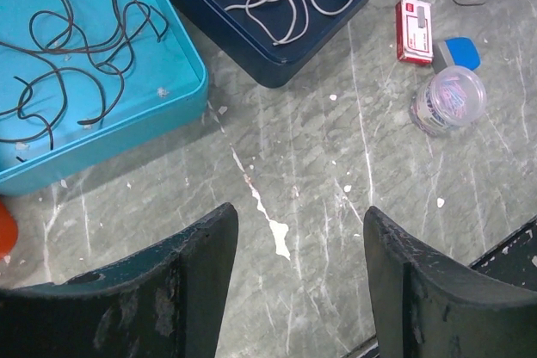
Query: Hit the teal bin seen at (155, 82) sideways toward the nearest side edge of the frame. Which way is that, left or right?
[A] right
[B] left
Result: [B]
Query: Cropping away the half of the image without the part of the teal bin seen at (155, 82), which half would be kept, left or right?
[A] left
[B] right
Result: [A]
